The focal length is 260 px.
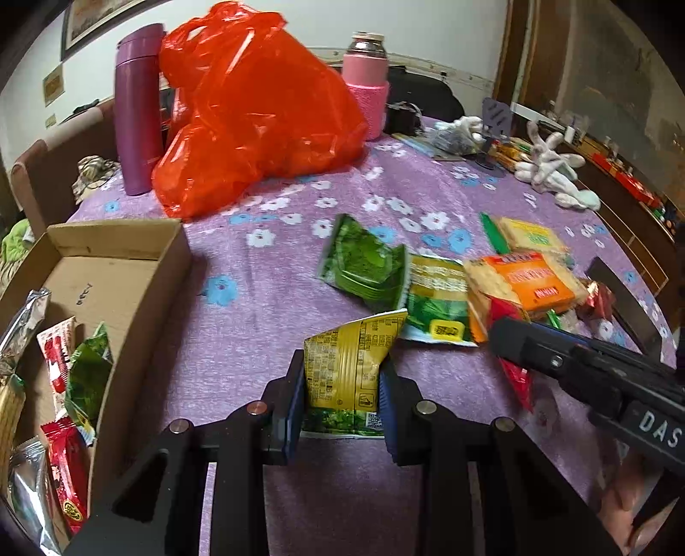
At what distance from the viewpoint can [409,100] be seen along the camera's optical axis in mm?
1146

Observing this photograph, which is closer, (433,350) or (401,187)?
(433,350)

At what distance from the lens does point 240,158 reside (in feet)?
0.690

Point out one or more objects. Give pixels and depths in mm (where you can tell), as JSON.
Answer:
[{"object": "red plastic bag", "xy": [257, 111], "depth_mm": 195}, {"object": "purple flowered tablecloth", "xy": [266, 325], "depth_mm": 148}, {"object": "purple flask", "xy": [137, 107]}, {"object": "pink-sleeved bottle", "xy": [368, 81], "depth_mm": 298}, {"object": "yellow-green snack packet", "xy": [349, 368], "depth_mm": 101}, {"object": "cardboard box", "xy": [141, 274], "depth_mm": 160}]

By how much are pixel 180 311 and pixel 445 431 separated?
6.33 inches

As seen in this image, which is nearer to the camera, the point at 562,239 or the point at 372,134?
the point at 562,239

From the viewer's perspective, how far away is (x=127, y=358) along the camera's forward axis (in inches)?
3.66

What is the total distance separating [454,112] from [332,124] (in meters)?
1.417

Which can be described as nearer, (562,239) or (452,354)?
(452,354)

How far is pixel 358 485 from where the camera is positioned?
0.310 ft

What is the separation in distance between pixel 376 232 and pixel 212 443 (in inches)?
7.26

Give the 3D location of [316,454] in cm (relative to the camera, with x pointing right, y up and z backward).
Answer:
(-1.2, -7.7, -10.4)

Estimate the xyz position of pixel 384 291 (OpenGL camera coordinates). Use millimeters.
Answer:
(23, -2, -145)

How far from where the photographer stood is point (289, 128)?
227 millimetres

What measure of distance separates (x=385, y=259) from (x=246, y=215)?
135 mm

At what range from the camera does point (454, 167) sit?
340mm

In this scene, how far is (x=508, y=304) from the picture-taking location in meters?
0.116

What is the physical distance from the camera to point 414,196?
24.8cm
